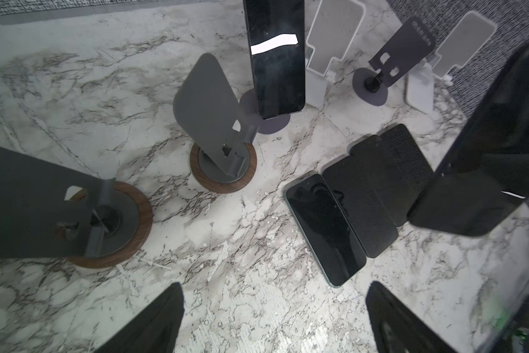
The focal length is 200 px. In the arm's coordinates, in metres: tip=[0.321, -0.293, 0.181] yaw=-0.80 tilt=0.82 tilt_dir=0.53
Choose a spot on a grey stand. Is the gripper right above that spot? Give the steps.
Grey stand: at (270, 125)
Spot straight below the gripper: (238, 268)
Error right in the picture ~ 0.041 m
Error up in the picture ~ 0.201 m
Picture right, in the arm's axes = (cos(yaw), sin(yaw)) = (cos(-0.80), sin(-0.80)) = (0.697, -0.717)
Picture up, in the arm's axes = (-sin(yaw), cos(yaw)) = (0.717, 0.697)
Move = error right * picture right + error up * picture up = 0.041 * (0.697, -0.717) + 0.201 * (0.717, 0.697) = (0.173, 0.111) m
Goal = tip + move = (0.321, -0.293) + (0.173, 0.111) = (0.494, -0.182) m
Distance to move = sqrt(0.173**2 + 0.111**2) = 0.206 m
Lined up (within 0.02 m)? 0.206 >= 0.02, so no
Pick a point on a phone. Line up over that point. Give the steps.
Phone: at (274, 17)
Spot straight below the gripper: (238, 268)
Error right in the picture ~ 0.015 m
Error up in the picture ~ 0.251 m
Picture right, in the arm's axes = (cos(yaw), sin(yaw)) = (cos(-0.80), sin(-0.80)) = (0.697, -0.717)
Picture up, in the arm's axes = (-sin(yaw), cos(yaw)) = (0.717, 0.697)
Move = error right * picture right + error up * picture up = 0.015 * (0.697, -0.717) + 0.251 * (0.717, 0.697) = (0.190, 0.164) m
Goal = tip + move = (0.321, -0.293) + (0.190, 0.164) = (0.511, -0.129) m
Distance to move = sqrt(0.190**2 + 0.164**2) = 0.251 m
Lined up before the move (within 0.02 m)? 0.251 >= 0.02, so no
